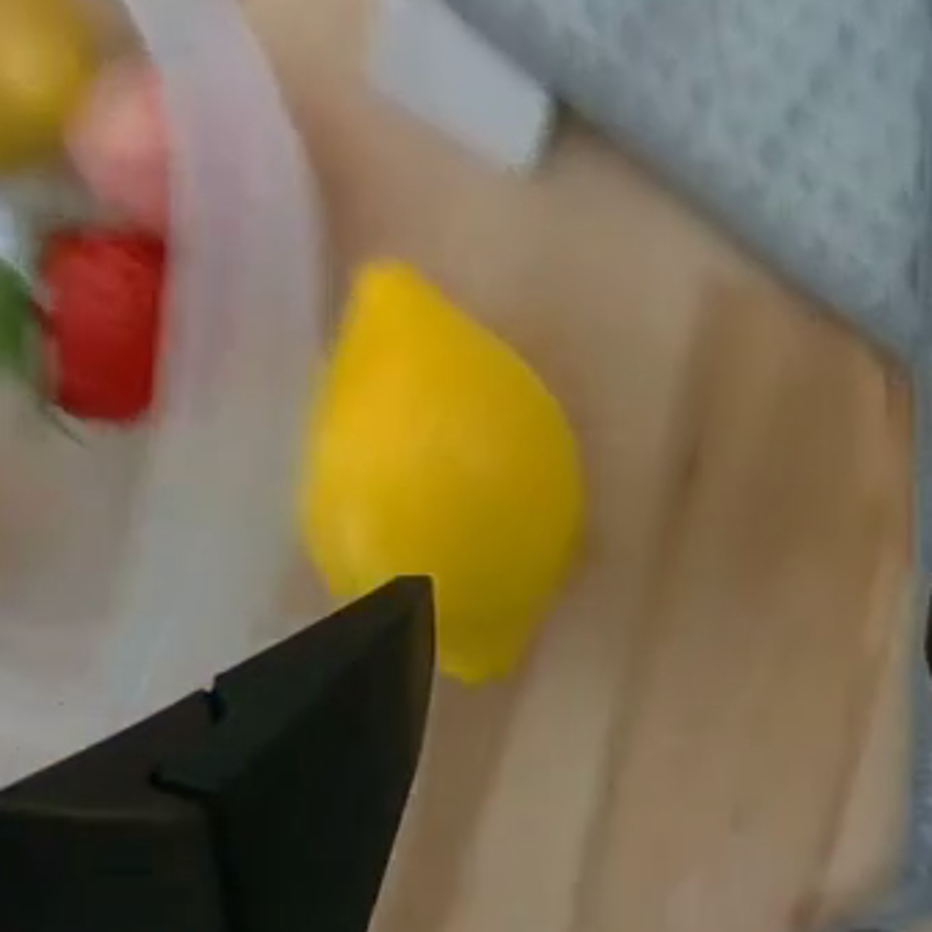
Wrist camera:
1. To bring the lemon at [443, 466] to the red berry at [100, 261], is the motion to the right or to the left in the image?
Left
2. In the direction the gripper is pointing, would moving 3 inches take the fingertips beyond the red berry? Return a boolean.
True
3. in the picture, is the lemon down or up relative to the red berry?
Down
